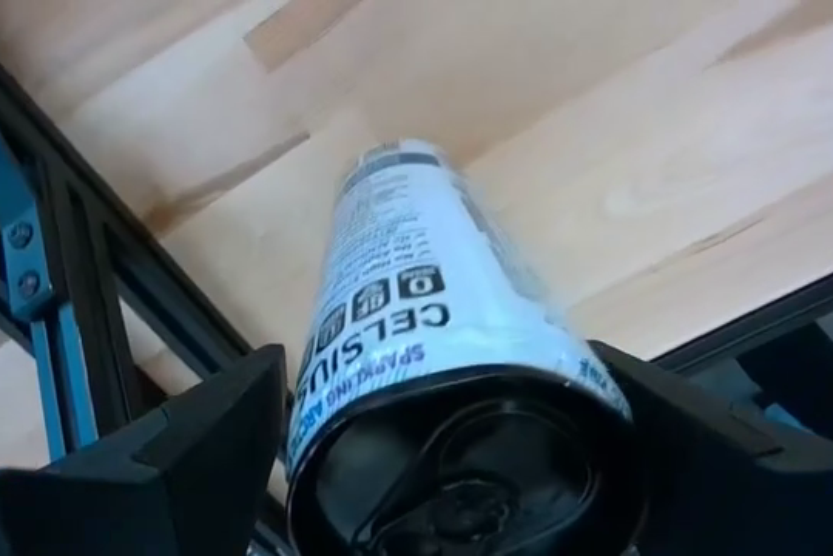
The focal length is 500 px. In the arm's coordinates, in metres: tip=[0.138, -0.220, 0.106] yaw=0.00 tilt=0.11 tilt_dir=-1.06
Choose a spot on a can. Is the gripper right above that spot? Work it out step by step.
Can: pixel (462, 454)
Going straight down, the gripper lands at: (430, 369)
Offset right in the picture ≈ 0.000 m
Offset up in the picture ≈ 0.008 m (as if seen from straight overhead; perspective puts the point's pixel below the landing spot)
Picture right, in the arm's axes = (cos(yaw), sin(yaw)) = (cos(0.00), sin(0.00)) = (1.000, 0.000)
Picture up, in the arm's axes = (-sin(yaw), cos(yaw)) = (0.000, 1.000)
Move = offset right × picture right + offset up × picture up = 0.000 × (1.000, 0.000) + 0.008 × (0.000, 1.000) = (0.000, 0.008) m
Goal = tip + move = (0.138, -0.220) + (0.000, 0.008) = (0.138, -0.212) m
Length of the move = √(0.000² + 0.008²) = 0.008 m
Lined up (within 0.02 m)? 0.008 < 0.02, so yes
